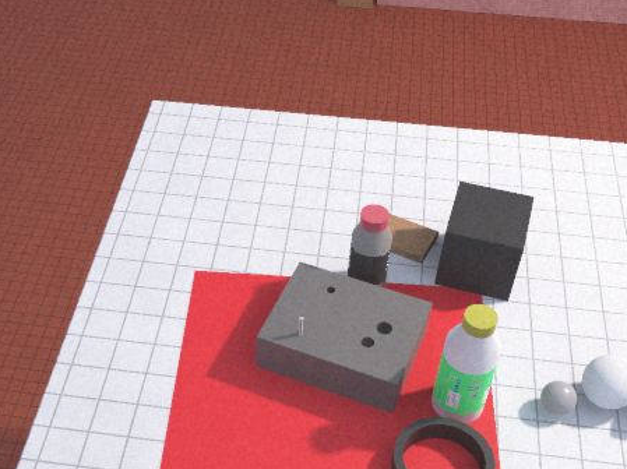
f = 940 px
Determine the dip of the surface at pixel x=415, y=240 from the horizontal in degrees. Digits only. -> 0
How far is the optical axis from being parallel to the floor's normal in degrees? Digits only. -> 47
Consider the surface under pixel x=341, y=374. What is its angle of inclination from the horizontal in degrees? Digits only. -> 90
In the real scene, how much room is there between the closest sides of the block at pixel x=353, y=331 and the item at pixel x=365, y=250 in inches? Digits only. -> 1
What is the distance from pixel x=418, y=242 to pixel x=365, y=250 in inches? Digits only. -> 5
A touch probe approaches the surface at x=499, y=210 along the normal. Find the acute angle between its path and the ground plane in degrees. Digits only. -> 90
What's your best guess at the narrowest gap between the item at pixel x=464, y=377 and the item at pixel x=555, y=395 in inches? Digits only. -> 2
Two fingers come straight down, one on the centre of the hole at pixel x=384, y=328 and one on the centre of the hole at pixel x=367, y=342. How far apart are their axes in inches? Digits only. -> 1
